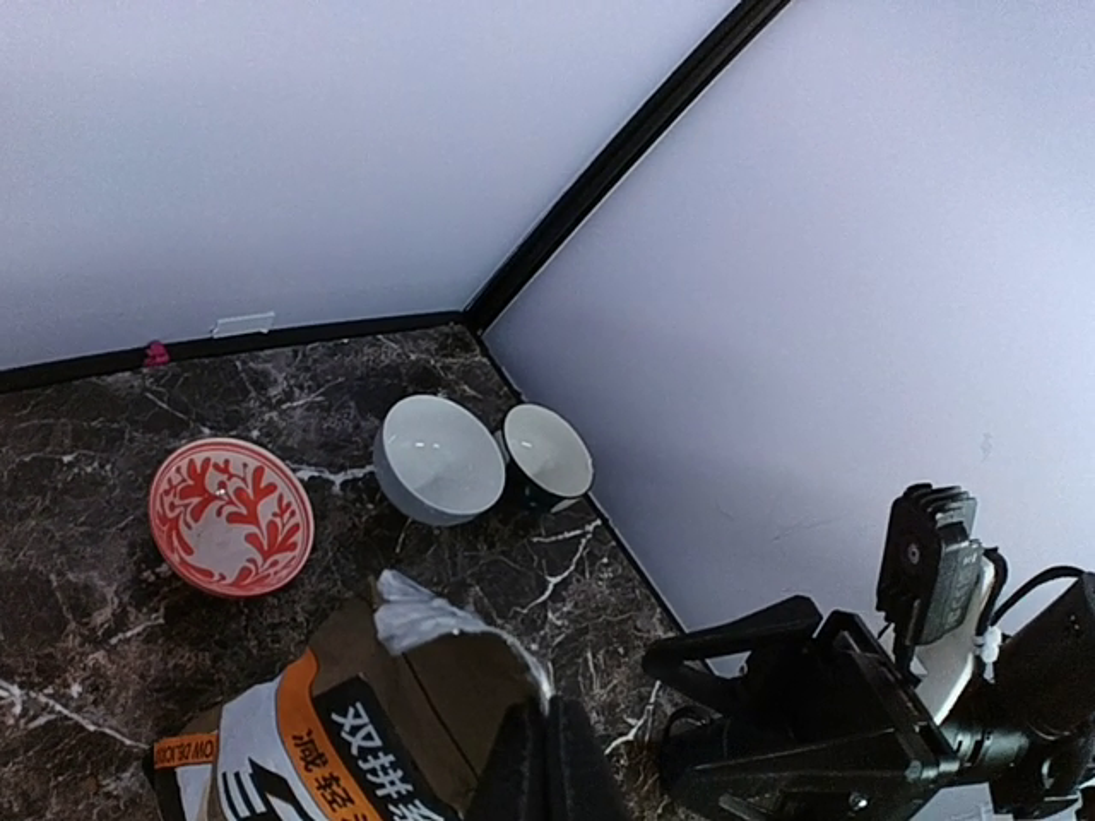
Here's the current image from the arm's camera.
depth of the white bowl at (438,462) 53.2 cm
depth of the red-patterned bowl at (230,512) 38.1 cm
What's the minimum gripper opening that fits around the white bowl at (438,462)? 11.4 cm
